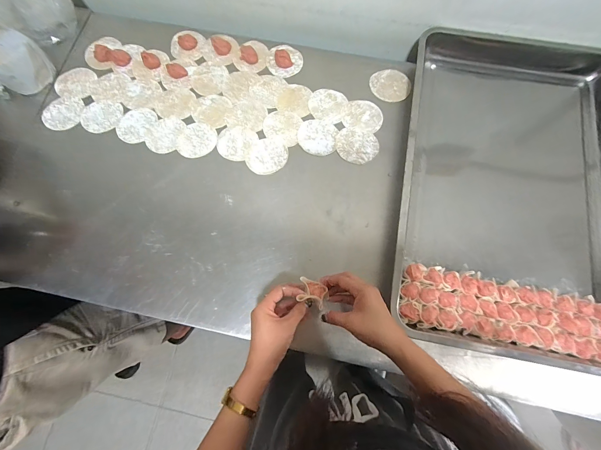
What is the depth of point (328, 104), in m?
0.57
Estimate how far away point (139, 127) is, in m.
0.56
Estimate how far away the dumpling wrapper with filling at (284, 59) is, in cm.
59.5
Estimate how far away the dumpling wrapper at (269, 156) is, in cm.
54.2
